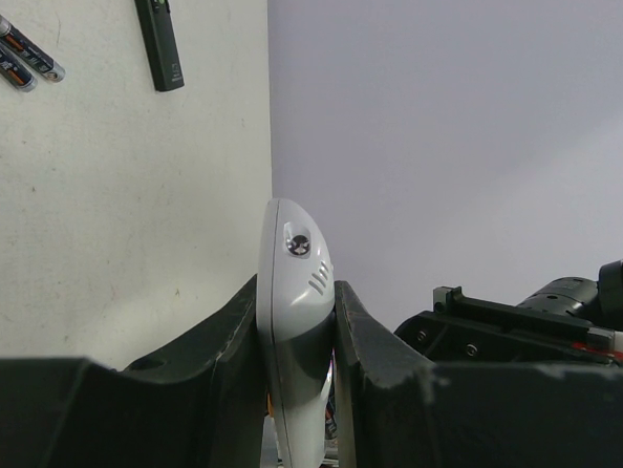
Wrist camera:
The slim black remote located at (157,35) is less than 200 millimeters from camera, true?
no
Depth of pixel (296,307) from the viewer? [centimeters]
9.9
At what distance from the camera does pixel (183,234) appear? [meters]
0.409
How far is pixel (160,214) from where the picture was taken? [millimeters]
364
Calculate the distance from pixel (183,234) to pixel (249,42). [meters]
0.392
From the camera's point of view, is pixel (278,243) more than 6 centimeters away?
yes
